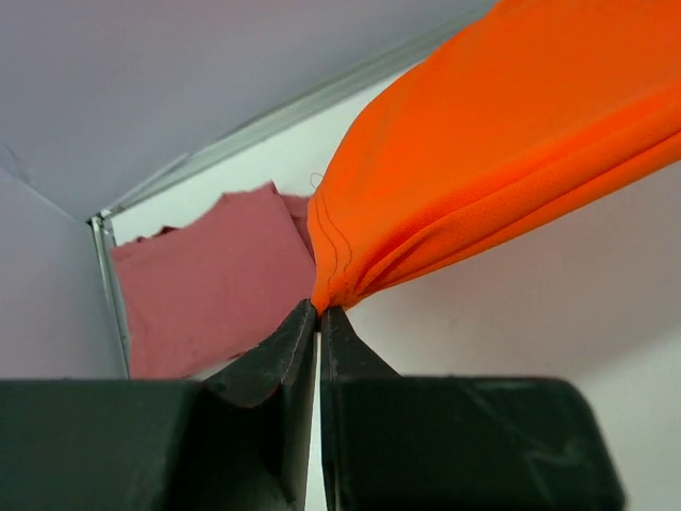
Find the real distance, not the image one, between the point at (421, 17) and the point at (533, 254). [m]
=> 0.432 m.
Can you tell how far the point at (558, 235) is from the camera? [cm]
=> 53.1 cm.
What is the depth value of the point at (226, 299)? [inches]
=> 20.6 in.
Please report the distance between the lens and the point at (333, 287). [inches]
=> 5.8 in.
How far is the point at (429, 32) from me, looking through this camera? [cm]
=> 70.0 cm.
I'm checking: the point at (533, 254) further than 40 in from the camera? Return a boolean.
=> False
